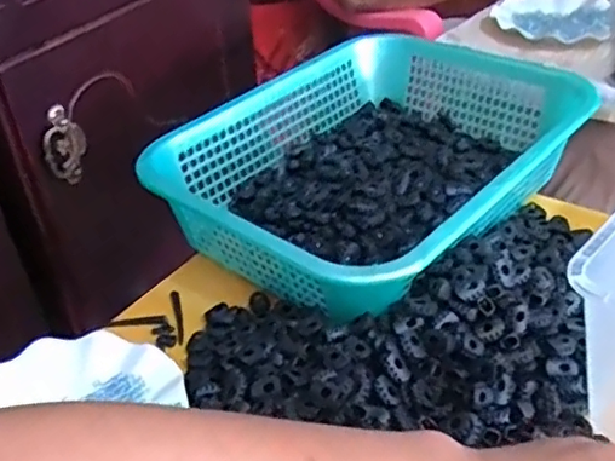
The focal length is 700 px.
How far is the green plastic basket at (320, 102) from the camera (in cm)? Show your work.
Edge pixels: (211, 260), (572, 72)
Real span: about 40.1 cm
Span in pixels = sqrt((572 - 211)^2 + (260 - 72)^2) = 407 px
Depth = focal length * real span / span in pixels = 700 * 40.1 / 407 = 69.0 cm
